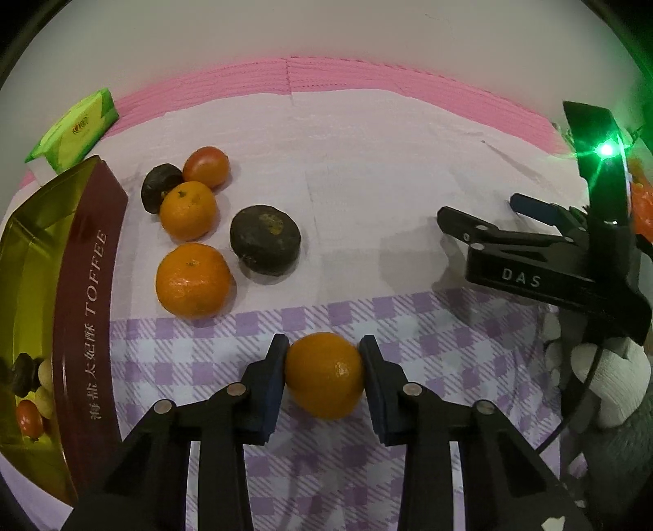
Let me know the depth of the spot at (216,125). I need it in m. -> 0.194 meters.
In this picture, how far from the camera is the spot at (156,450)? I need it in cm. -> 4.5 centimeters.
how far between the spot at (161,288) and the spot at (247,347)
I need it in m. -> 0.053 meters.
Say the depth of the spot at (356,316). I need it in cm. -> 13.3 centimeters.
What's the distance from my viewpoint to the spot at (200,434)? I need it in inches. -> 2.5 inches.
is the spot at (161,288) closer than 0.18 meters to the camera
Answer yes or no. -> Yes.
